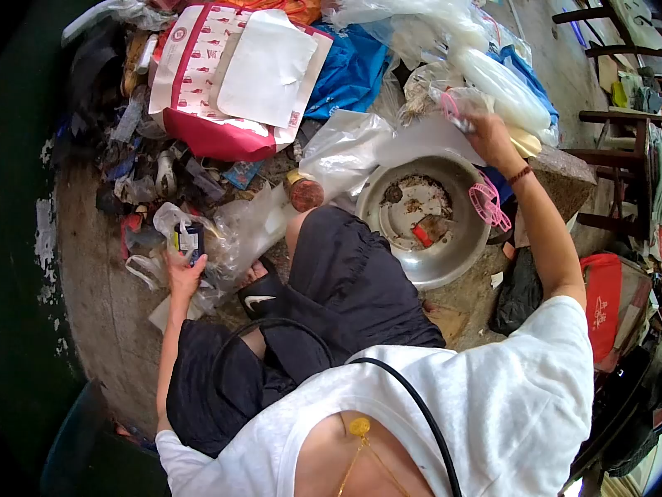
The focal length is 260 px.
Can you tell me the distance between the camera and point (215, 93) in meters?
0.379

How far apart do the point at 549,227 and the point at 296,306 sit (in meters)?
0.346

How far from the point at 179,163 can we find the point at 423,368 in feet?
2.076

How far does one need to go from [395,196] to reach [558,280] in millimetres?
423

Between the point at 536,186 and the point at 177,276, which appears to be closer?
the point at 536,186

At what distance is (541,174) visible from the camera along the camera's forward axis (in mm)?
471

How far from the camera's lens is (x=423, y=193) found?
0.592 meters

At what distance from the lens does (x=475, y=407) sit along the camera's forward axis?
0.143 meters

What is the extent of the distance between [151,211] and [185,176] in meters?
0.138

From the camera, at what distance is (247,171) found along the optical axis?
21.51 inches

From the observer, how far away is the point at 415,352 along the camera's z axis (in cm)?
24.7

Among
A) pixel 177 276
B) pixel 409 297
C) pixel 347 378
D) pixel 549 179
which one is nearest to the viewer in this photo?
pixel 347 378

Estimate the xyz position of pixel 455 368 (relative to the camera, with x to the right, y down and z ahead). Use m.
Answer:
(0.110, 0.107, 0.189)

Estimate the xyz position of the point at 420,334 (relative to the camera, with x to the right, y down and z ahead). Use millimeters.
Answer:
(139, 135, 367)

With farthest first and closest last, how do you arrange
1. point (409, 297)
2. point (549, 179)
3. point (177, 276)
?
point (549, 179)
point (177, 276)
point (409, 297)

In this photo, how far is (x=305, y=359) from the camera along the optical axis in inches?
11.16

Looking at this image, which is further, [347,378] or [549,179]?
[549,179]

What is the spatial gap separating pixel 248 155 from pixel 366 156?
25.2 cm

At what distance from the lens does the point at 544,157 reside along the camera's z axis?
462 millimetres

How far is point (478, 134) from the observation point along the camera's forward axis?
0.985 ft

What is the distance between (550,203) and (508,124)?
0.347 m

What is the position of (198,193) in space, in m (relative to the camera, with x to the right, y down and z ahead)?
(-0.323, -0.132, 0.552)
